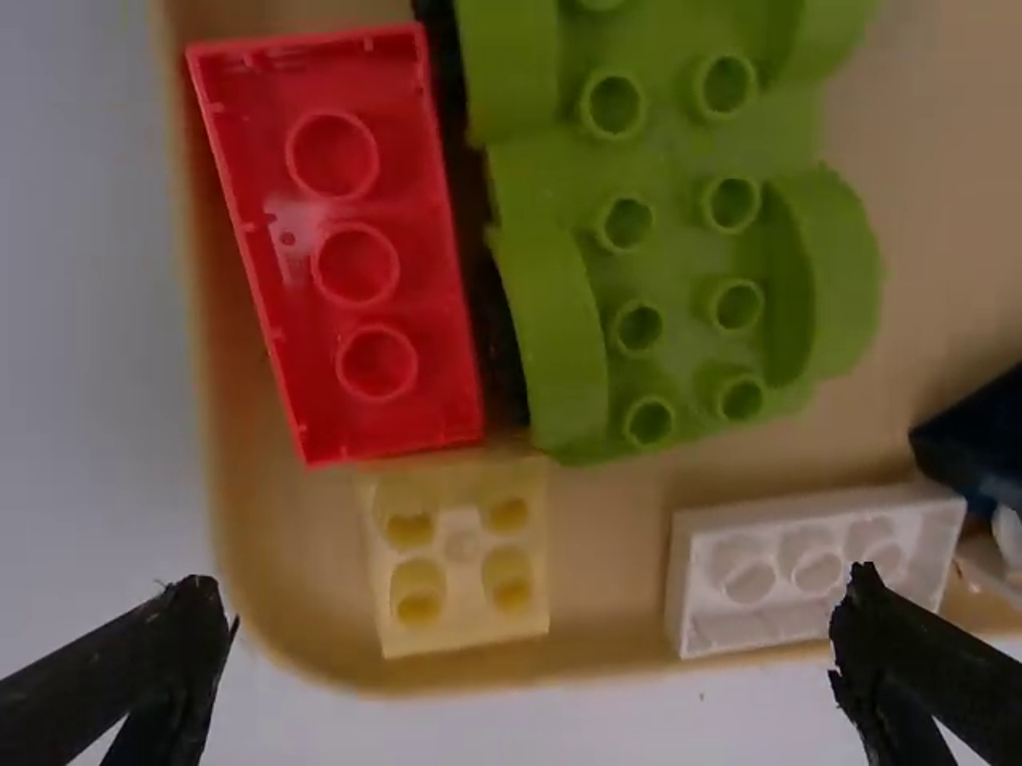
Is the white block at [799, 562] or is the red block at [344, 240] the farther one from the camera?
the white block
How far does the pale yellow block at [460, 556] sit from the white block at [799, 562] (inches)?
roughly 3.1 in
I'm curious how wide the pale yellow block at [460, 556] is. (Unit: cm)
roughly 3.2 cm
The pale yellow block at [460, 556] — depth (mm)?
roughly 111 mm
